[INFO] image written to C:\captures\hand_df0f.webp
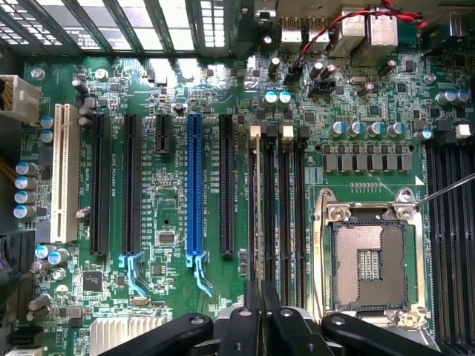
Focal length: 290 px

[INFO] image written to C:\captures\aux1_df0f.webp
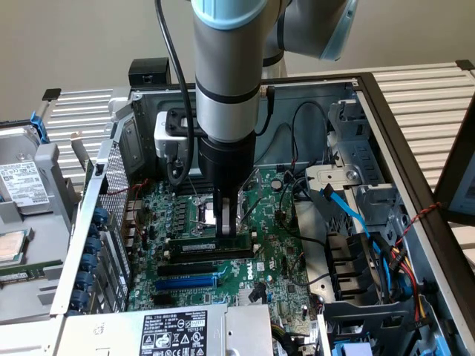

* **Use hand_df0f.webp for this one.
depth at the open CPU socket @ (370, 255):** 196 millimetres
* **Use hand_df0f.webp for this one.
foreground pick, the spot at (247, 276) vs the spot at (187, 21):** the spot at (187, 21)
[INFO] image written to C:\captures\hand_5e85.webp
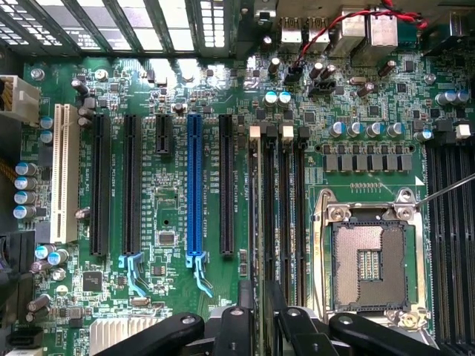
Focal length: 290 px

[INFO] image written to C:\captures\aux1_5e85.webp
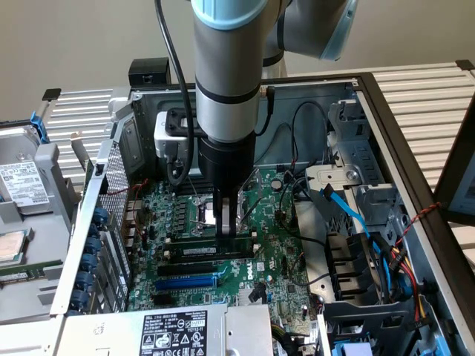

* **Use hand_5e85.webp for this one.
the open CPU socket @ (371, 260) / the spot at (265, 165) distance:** 96 millimetres
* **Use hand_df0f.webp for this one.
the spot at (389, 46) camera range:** 177 millimetres
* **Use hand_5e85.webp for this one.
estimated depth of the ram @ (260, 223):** 192 millimetres
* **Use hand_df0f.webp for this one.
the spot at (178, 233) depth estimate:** 193 millimetres
